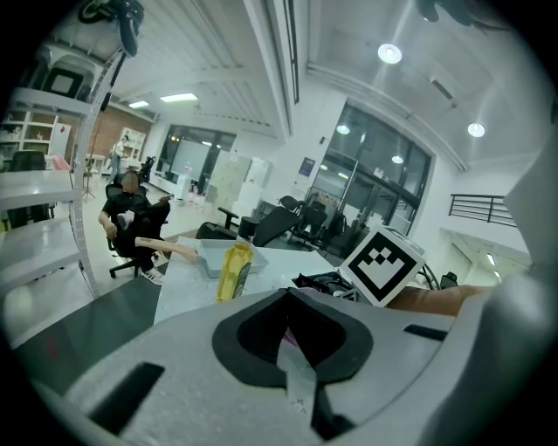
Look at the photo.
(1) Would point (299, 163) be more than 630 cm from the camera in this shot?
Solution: No.
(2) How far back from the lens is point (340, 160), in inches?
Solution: 124.5 in from the camera.
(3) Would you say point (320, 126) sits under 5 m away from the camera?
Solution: Yes.
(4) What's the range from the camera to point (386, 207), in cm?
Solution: Its depth is about 322.1 cm.
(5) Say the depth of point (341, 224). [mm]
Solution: Depth: 3113 mm.
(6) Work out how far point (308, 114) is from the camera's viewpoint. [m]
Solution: The camera is 2.908 m from point (308, 114).
